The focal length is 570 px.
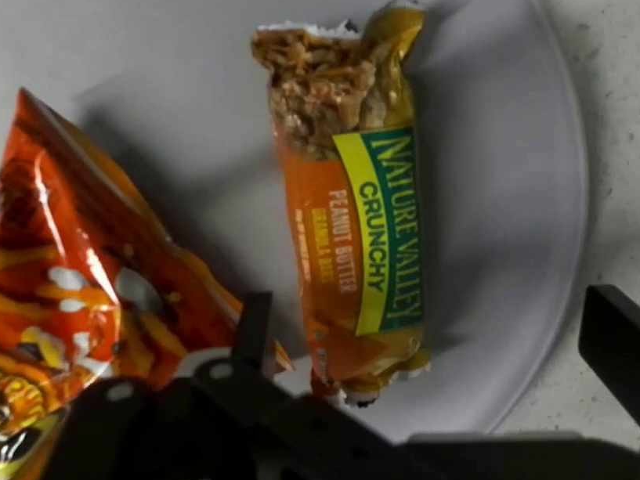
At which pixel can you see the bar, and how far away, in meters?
[355, 229], 0.177 meters

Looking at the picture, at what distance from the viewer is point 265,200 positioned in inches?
7.73

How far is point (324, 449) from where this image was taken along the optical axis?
0.280 feet

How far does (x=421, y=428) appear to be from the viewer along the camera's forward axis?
22.5cm

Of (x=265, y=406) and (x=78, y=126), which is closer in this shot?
(x=265, y=406)

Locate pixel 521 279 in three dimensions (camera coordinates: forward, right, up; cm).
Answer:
(20.5, 7.2, -1.4)

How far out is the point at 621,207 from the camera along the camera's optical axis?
0.660 feet

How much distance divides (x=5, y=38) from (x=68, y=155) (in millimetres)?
46

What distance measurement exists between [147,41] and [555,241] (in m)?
0.15

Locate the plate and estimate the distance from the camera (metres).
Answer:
(511, 128), 0.187 metres

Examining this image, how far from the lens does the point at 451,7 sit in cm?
17.6

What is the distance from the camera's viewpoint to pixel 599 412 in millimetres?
232

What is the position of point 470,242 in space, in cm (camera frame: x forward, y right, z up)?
(20.2, 5.3, -0.1)

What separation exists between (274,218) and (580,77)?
0.360 feet

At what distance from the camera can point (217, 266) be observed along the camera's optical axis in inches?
8.05

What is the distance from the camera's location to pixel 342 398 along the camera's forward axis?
20.3 cm

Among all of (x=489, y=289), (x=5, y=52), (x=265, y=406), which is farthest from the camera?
(x=489, y=289)

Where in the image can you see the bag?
(42, 284)

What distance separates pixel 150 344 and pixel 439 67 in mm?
123

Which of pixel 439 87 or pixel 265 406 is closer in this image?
pixel 265 406
